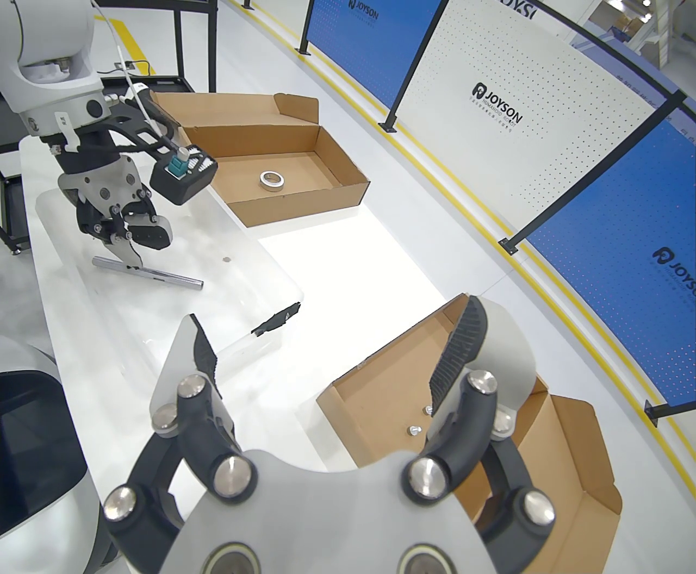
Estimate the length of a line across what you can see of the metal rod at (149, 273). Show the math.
Real size: about 15.4 cm
Endpoints: (92, 260), (203, 286)
Size in the image = sqrt((203 - 92)^2 + (286 - 260)^2) = 114 px
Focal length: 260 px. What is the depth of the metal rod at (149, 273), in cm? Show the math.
Distance = focal length * real size / size in the image = 260 * 15.4 / 114 = 35.1 cm
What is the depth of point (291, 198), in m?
0.495
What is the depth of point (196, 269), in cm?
40.5
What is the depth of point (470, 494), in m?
0.321
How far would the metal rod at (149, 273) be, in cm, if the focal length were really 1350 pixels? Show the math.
Distance = focal length * real size / size in the image = 1350 * 15.4 / 114 = 182.4 cm
